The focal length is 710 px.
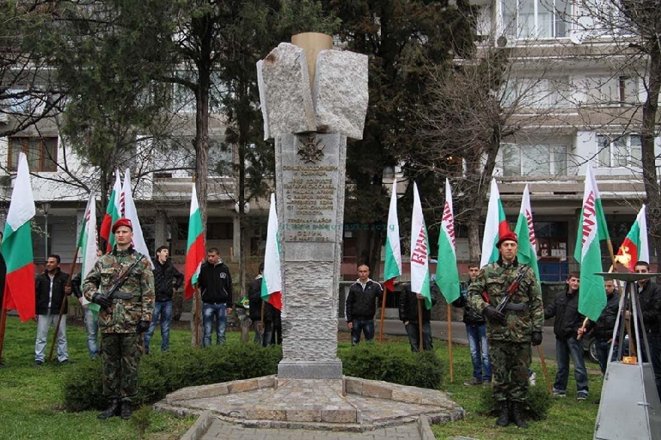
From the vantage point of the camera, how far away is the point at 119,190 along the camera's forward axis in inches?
450

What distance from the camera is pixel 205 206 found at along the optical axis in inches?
675

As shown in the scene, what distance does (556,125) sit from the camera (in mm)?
26391

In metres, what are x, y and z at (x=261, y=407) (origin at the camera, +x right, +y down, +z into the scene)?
(-0.72, 1.95, 7.39)

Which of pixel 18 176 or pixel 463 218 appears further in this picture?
pixel 463 218

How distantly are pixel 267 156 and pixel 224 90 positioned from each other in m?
2.23

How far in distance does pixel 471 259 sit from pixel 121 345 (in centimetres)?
1341

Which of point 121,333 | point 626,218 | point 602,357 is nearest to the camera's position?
point 121,333

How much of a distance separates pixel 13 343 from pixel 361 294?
813 centimetres

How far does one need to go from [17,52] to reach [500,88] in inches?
491

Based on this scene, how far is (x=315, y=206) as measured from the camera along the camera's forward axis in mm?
9125

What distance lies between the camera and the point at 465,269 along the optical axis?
30094 millimetres

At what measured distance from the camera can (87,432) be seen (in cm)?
668

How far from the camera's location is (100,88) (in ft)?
47.4

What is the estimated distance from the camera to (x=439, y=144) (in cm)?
1995

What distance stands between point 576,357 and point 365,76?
16.1 ft

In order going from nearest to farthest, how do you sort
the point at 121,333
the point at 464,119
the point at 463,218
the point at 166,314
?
the point at 121,333
the point at 166,314
the point at 464,119
the point at 463,218

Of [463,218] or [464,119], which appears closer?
[464,119]

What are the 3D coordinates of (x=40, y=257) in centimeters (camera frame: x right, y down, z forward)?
(-1383, 181, 3400)

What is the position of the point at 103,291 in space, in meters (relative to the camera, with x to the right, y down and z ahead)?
(-2.40, 0.76, 7.52)

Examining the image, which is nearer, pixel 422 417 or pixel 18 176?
pixel 422 417

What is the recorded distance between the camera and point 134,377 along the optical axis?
751 centimetres

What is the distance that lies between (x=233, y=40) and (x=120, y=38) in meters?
2.63
